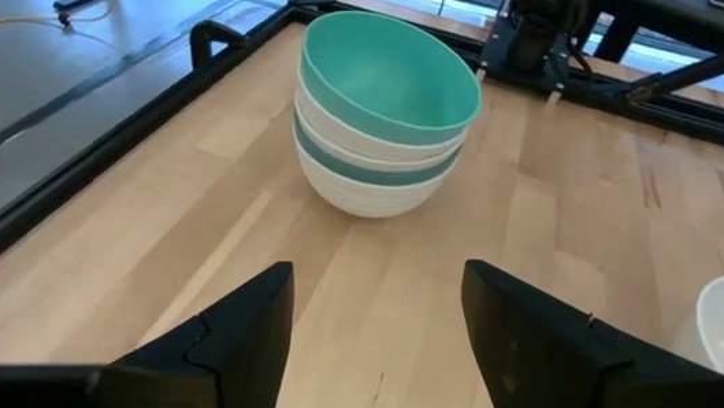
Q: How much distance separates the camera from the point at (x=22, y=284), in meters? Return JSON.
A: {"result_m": 0.319}
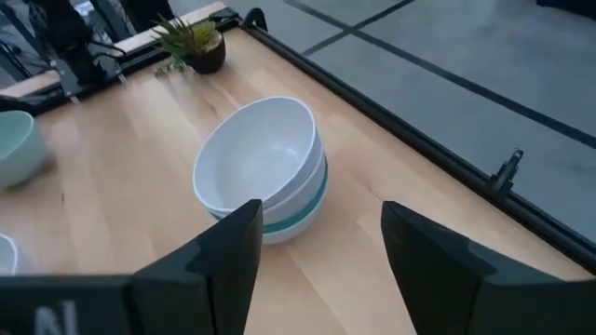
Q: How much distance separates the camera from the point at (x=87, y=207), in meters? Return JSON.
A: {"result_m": 0.468}
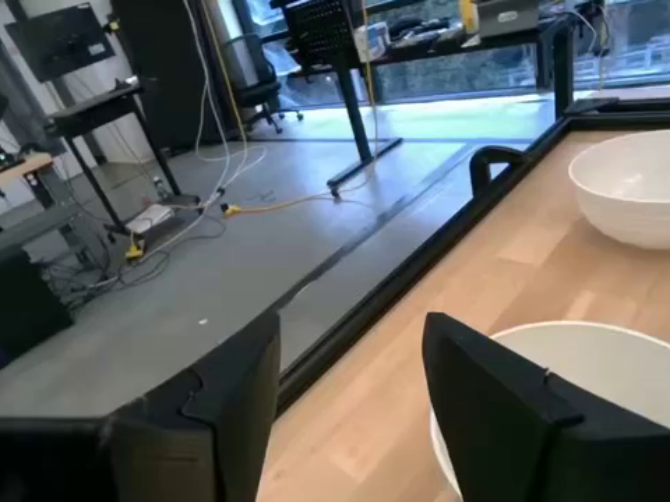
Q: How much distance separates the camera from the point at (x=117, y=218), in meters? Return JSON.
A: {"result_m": 3.336}
